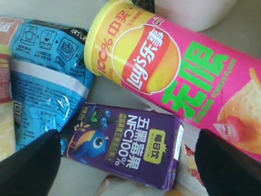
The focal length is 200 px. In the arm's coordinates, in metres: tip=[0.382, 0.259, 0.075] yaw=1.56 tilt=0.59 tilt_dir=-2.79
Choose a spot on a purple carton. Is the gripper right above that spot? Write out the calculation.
Purple carton: pixel (122, 149)
Spot straight below the gripper: (136, 140)
Offset right in the image ≈ -0.010 m
Offset up in the image ≈ -0.006 m
Image right, in the arm's axes = (cos(yaw), sin(yaw)) = (cos(1.56), sin(1.56)) = (0.011, 1.000)
Image up, in the arm's axes = (-sin(yaw), cos(yaw)) = (-1.000, 0.011)
Move = offset right × image right + offset up × image up = -0.010 × (0.011, 1.000) + (-0.006) × (-1.000, 0.011) = (0.006, -0.010) m
New position = tip + move = (0.382, 0.259) + (0.006, -0.010) = (0.388, 0.249) m
Distance to move = √(0.006² + (-0.010)²) = 0.012 m
Lined up (within 0.02 m)? 0.012 < 0.02, so yes
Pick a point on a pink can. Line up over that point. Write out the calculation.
Pink can: pixel (183, 78)
Spot straight below the gripper: (136, 140)
Offset right in the image ≈ 0.034 m
Offset up in the image ≈ 0.041 m
Image right, in the arm's axes = (cos(yaw), sin(yaw)) = (cos(1.56), sin(1.56)) = (0.011, 1.000)
Image up, in the arm's axes = (-sin(yaw), cos(yaw)) = (-1.000, 0.011)
Move = offset right × image right + offset up × image up = 0.034 × (0.011, 1.000) + 0.041 × (-1.000, 0.011) = (-0.041, 0.034) m
New position = tip + move = (0.382, 0.259) + (-0.041, 0.034) = (0.341, 0.293) m
Distance to move = √((-0.041)² + 0.034²) = 0.053 m
Lined up already (within 0.02 m)? 0.053 ≥ 0.02, so no
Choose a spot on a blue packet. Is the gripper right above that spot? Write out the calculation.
Blue packet: pixel (45, 78)
Spot straight below the gripper: (136, 140)
Offset right in the image ≈ -0.080 m
Offset up in the image ≈ 0.049 m
Image right, in the arm's axes = (cos(yaw), sin(yaw)) = (cos(1.56), sin(1.56)) = (0.011, 1.000)
Image up, in the arm's axes = (-sin(yaw), cos(yaw)) = (-1.000, 0.011)
Move = offset right × image right + offset up × image up = -0.080 × (0.011, 1.000) + 0.049 × (-1.000, 0.011) = (-0.050, -0.079) m
New position = tip + move = (0.382, 0.259) + (-0.050, -0.079) = (0.332, 0.180) m
Distance to move = √((-0.050)² + (-0.079)²) = 0.093 m
Lined up (within 0.02 m)? 0.093 ≥ 0.02, so no
